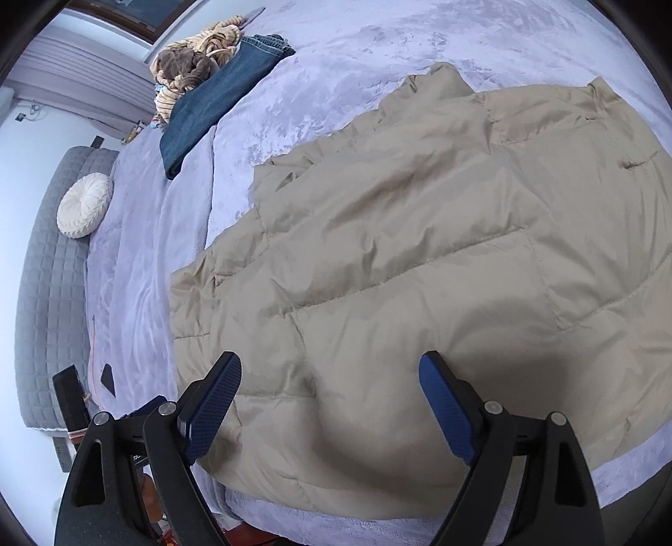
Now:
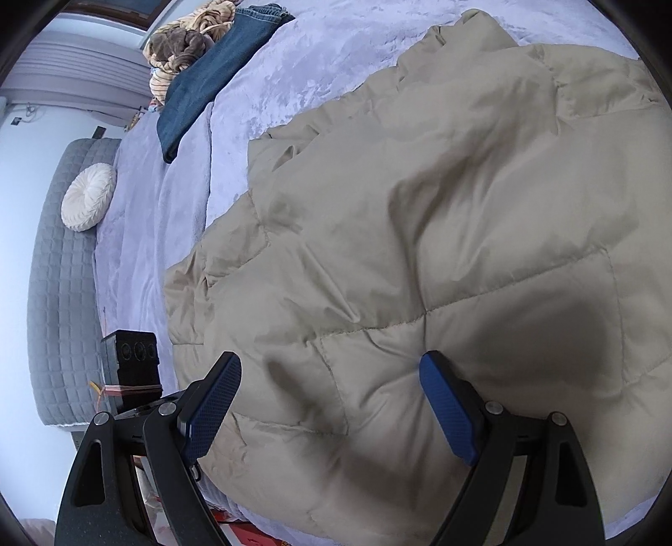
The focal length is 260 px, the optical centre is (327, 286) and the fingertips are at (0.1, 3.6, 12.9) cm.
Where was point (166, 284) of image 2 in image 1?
[173, 284]
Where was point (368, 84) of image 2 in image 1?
[354, 124]
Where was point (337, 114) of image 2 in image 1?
[327, 149]
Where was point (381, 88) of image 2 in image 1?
[363, 128]
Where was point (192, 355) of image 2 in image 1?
[195, 346]
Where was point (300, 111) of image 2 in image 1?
[297, 142]
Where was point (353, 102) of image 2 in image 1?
[340, 139]
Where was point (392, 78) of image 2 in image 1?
[373, 120]
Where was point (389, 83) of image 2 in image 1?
[369, 124]
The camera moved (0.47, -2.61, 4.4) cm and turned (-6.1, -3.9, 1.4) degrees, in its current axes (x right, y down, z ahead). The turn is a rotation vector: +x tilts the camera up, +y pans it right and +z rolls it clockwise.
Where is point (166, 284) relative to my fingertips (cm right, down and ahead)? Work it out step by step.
In image 1: (173, 284)
Lens distortion: noticeable, but triangulation still works here
Without the rotation = (173, 284) rotated by (6.1, 3.9, -1.4) degrees = (195, 260)
Parallax in x = 195 - 166 = 29 px
Pixels from centre = 195 - 327 = -132 px
Depth = (focal length * move right - pixels from centre * move ahead) / parallax = (260 * 0.47 - (-132) * 4.4) / 29 = (122.2 - (-580.8)) / 29 = 703 / 29 = 24.2 cm
Right of the camera ~ -17.4 cm
Down from the camera ~ -0.3 cm
From the fingertips = (right, down, depth) - fingertips = (-17.4, -0.3, 24.2) - (0.1, 3.6, 12.9) = (-17.5, -3.9, 11.3) cm
Between the fingers? no
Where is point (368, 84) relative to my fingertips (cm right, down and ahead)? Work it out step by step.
In image 1: (354, 124)
Lens distortion: too large to triangulate
Estimated depth ~ 14.3 cm
Right of the camera ~ 2.9 cm
Down from the camera ~ -14.5 cm
From the fingertips = (right, down, depth) - fingertips = (2.9, -14.5, 14.3) - (0.1, 3.6, 12.9) = (2.8, -18.1, 1.4) cm
Between the fingers? no
